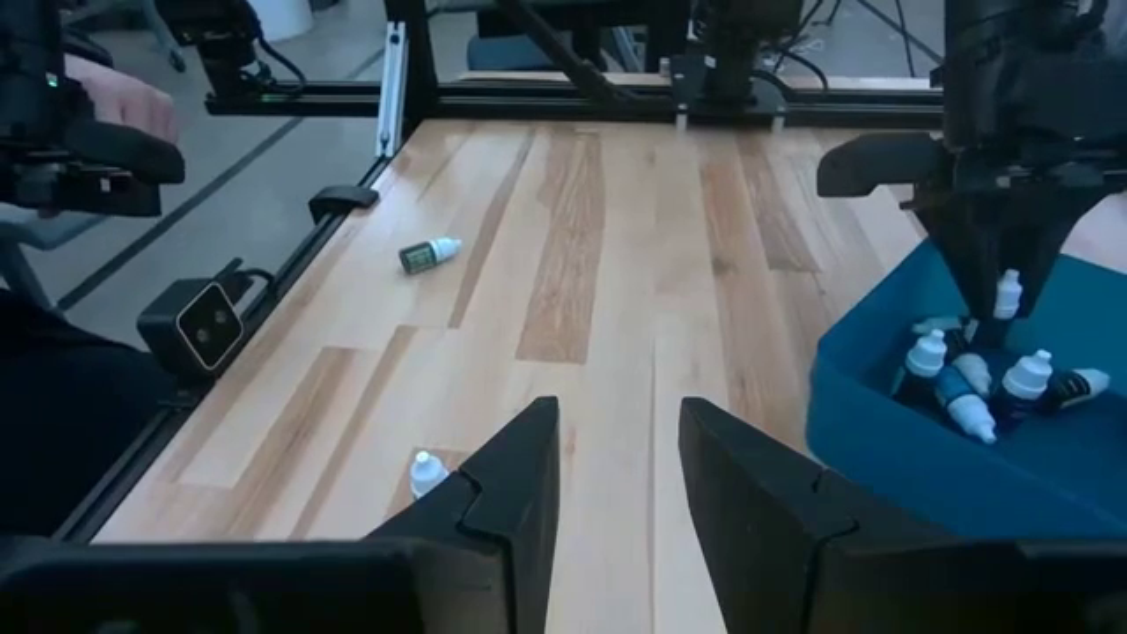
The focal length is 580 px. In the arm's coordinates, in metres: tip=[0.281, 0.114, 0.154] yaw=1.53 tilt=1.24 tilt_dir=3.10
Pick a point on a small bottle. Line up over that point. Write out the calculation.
Small bottle: at (432, 252)
Where the gripper would land: below the picture
Error right in the picture ≈ -0.113 m
Error up in the picture ≈ 0.305 m
Picture right, in the arm's axes = (cos(yaw), sin(yaw)) = (cos(1.53), sin(1.53)) = (0.041, 0.999)
Picture up, in the arm's axes = (-sin(yaw), cos(yaw)) = (-0.999, 0.041)
Move = error right × picture right + error up × picture up = -0.113 × (0.041, 0.999) + 0.305 × (-0.999, 0.041) = (-0.309, -0.100) m
Goal = tip + move = (0.281, 0.114) + (-0.309, -0.100) = (-0.028, 0.014) m
Distance to move = √((-0.309)² + (-0.100)²) = 0.325 m
Lined up already (within 0.02 m)? 0.325 ≥ 0.02, so no
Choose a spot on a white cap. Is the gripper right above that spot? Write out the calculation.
White cap: at (1027, 377)
Where the gripper would land: below the picture
Error right in the picture ≈ 0.233 m
Error up in the picture ≈ 0.138 m
Picture right, in the arm's axes = (cos(yaw), sin(yaw)) = (cos(1.53), sin(1.53)) = (0.041, 0.999)
Picture up, in the arm's axes = (-sin(yaw), cos(yaw)) = (-0.999, 0.041)
Move = error right × picture right + error up × picture up = 0.233 × (0.041, 0.999) + 0.138 × (-0.999, 0.041) = (-0.128, 0.238) m
Goal = tip + move = (0.281, 0.114) + (-0.128, 0.238) = (0.153, 0.352) m
Distance to move = √((-0.128)² + 0.238²) = 0.270 m
Lined up (within 0.02 m)? 0.270 ≥ 0.02, so no
